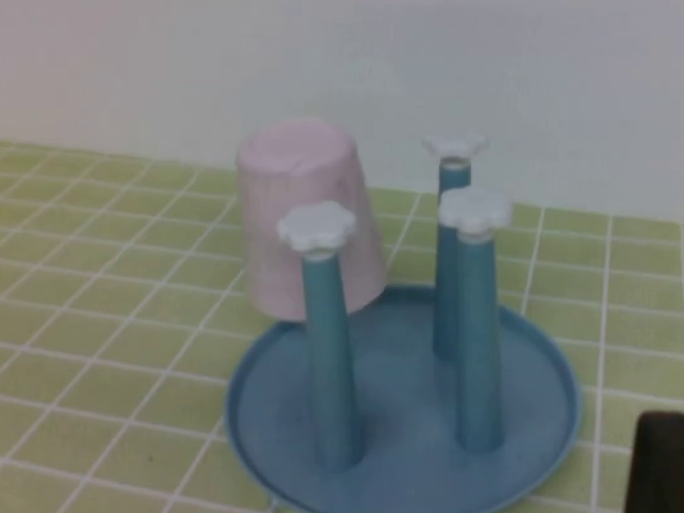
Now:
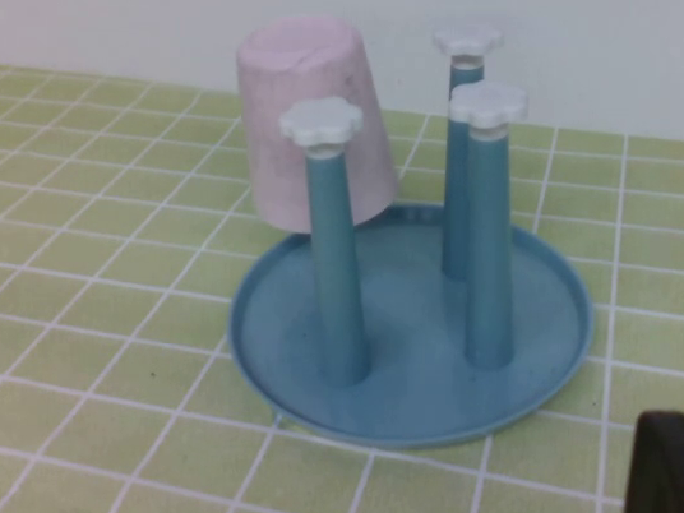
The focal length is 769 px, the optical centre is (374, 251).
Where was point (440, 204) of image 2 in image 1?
[432, 285]
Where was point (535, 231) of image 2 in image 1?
[523, 312]
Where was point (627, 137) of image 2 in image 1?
[611, 217]
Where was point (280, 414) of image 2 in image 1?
[275, 499]
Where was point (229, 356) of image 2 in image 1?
[225, 440]
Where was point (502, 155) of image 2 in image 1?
[488, 257]
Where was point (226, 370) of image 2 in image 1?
[222, 454]
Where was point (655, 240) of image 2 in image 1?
[639, 321]
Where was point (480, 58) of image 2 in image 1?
[467, 159]
